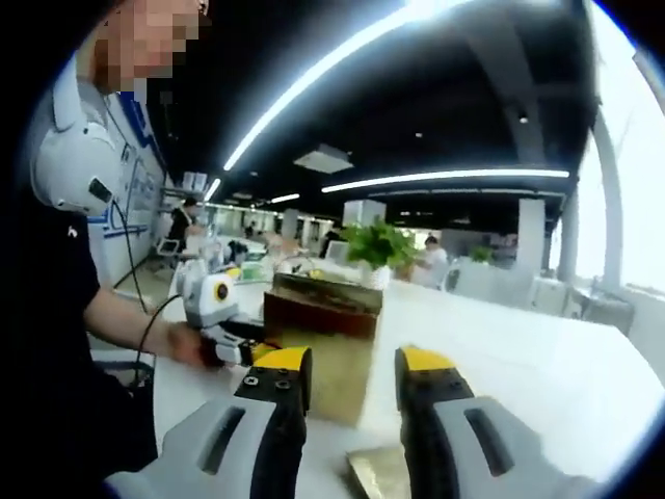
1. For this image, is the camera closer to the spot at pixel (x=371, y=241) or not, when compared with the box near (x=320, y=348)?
nope
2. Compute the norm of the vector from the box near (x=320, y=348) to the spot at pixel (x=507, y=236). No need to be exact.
about 561 cm
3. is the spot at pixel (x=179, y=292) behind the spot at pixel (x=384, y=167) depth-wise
nope
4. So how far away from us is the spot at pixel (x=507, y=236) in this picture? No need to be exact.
about 431 cm
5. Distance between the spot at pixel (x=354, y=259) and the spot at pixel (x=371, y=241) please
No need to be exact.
about 11 cm
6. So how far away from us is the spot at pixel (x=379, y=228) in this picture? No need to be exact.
about 99 cm
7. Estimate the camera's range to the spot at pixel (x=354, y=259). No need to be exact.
about 99 cm
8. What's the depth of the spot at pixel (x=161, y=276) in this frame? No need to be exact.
about 272 cm
